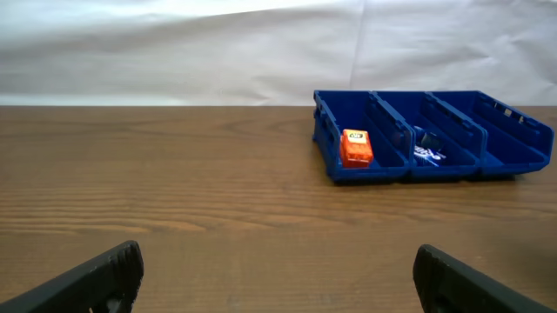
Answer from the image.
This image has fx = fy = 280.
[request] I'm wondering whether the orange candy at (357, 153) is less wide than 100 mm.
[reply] Yes
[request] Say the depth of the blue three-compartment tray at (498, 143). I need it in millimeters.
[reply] 436
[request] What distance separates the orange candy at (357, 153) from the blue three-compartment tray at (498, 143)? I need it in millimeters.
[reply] 246
